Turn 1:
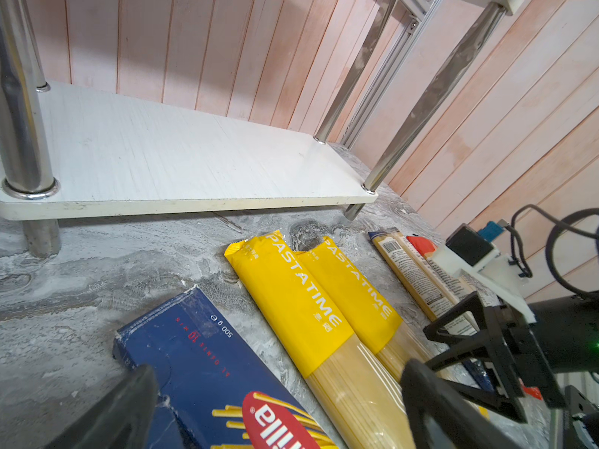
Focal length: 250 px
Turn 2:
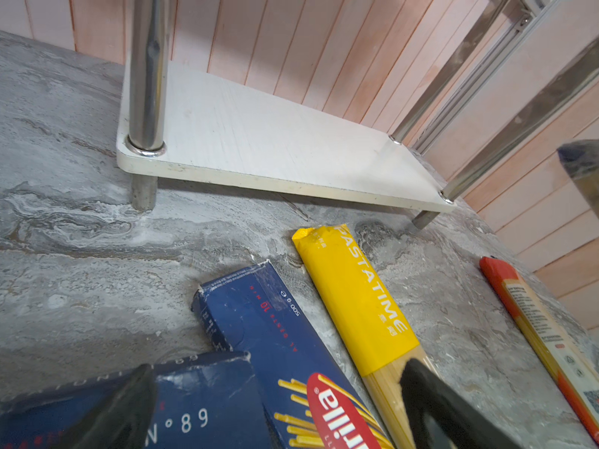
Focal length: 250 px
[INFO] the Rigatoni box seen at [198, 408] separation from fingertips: 0.048 metres
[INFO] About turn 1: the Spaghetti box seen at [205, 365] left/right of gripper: left
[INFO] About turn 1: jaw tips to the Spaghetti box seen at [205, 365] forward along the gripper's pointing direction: 0.058 metres
